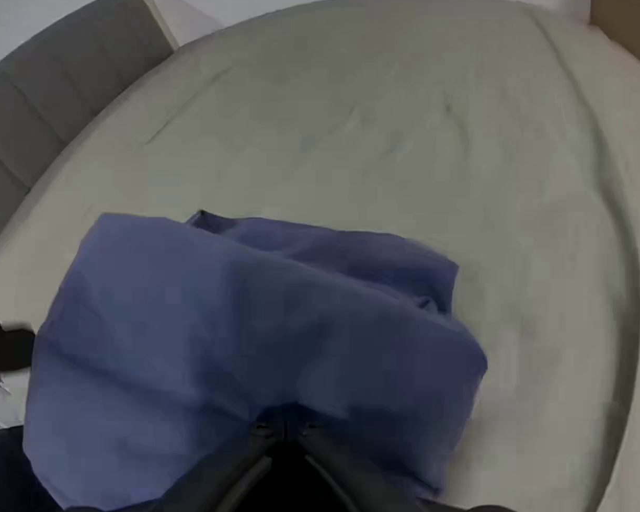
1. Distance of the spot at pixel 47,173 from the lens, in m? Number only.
0.507
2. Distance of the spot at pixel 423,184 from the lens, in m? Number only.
0.176
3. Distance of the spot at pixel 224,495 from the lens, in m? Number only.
0.052
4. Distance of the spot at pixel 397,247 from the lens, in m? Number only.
0.140
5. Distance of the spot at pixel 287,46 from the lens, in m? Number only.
0.425
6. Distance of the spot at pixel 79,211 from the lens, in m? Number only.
0.288
